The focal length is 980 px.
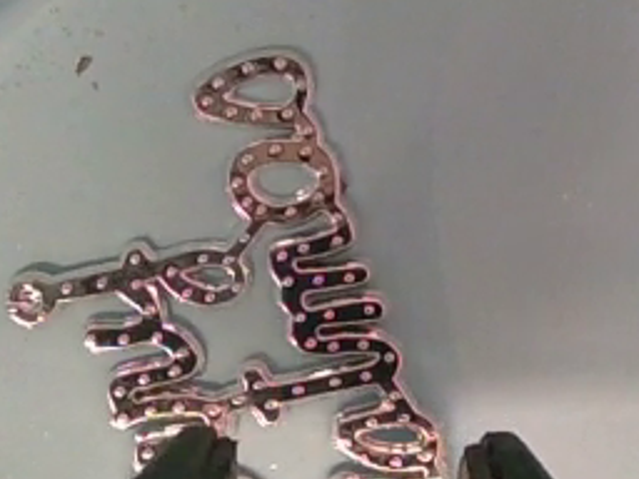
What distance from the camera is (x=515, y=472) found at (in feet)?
0.275

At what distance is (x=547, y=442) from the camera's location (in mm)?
127

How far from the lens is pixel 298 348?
124mm

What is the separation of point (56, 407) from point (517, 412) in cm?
5.8

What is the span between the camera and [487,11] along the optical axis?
117 millimetres

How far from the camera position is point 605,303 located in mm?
124

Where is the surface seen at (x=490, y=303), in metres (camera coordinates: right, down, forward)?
(0.022, 0.008, 0.124)

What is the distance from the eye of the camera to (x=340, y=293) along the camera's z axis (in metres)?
0.123

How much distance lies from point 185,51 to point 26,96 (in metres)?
0.020

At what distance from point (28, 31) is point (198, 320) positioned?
4.0 centimetres

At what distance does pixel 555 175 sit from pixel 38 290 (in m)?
0.065

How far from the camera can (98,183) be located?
0.392ft

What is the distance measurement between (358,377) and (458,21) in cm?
4.6

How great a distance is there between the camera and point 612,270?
0.123 metres

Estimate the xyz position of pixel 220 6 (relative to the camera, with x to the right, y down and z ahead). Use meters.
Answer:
(-0.012, -0.028, 0.116)

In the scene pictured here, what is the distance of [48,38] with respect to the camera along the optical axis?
115 millimetres

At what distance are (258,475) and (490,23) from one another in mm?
64

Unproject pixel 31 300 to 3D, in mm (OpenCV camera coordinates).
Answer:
(-35, 7, 121)
